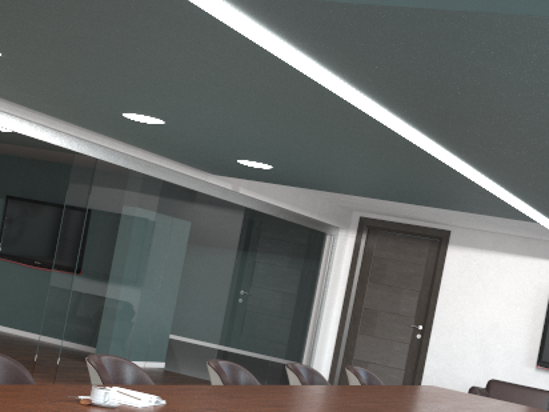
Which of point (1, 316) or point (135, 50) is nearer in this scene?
point (135, 50)

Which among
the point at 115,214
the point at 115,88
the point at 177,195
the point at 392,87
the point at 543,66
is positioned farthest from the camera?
the point at 177,195

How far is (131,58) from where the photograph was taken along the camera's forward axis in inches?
195

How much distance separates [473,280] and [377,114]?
766 centimetres

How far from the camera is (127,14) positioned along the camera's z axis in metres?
4.08

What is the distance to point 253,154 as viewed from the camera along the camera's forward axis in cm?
773

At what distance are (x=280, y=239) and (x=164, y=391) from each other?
6936mm

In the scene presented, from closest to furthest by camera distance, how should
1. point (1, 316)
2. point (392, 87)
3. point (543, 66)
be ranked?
point (543, 66) → point (392, 87) → point (1, 316)

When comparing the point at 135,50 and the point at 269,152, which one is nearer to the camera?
the point at 135,50

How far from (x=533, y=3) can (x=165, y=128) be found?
14.1ft

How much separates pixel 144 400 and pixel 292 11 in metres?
1.47

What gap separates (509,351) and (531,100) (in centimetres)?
831

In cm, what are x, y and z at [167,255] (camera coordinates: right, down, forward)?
(-88, 41, 966)

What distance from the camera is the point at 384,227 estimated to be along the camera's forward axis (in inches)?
510

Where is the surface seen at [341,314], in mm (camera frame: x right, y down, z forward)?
(739, 1191, 13011)

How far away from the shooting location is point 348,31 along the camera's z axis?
12.2ft

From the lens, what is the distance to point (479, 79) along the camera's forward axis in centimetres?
408

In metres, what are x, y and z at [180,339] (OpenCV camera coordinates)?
(-0.81, 1.15, 10.08)

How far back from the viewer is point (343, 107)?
17.1 ft

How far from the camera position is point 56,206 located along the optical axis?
574 inches

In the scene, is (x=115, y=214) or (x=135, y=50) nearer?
(x=135, y=50)

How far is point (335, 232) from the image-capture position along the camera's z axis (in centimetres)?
1293

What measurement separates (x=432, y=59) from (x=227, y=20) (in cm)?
68
